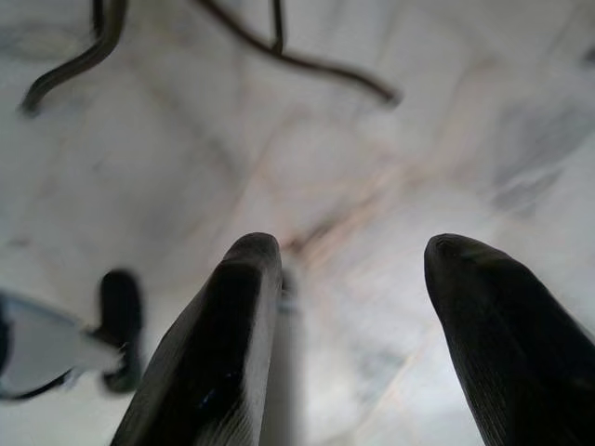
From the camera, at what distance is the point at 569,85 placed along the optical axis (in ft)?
2.611

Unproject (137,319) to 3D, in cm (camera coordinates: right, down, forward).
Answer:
(-26.7, 16.2, 60.5)

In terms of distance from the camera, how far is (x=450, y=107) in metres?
0.709

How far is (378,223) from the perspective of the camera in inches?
25.33

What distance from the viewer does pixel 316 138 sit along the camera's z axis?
65.6 centimetres

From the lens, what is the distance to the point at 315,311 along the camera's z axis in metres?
0.627

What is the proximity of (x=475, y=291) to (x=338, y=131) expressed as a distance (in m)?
0.611

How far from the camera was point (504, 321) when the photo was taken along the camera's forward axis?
0.062 m

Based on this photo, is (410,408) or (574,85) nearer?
(410,408)

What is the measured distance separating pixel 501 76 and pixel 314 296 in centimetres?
60.4

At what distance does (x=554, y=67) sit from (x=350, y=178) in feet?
1.824

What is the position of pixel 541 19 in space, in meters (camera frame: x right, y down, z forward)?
(0.540, -0.451, 0.845)

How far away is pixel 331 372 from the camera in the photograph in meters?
0.617

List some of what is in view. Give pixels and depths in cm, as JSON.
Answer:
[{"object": "floor", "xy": [373, 138], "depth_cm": 65.9}]

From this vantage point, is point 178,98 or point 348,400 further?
point 178,98

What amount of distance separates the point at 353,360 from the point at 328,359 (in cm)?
4.2

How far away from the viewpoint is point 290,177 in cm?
64.9

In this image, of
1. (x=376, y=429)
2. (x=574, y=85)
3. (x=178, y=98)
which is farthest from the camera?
(x=574, y=85)
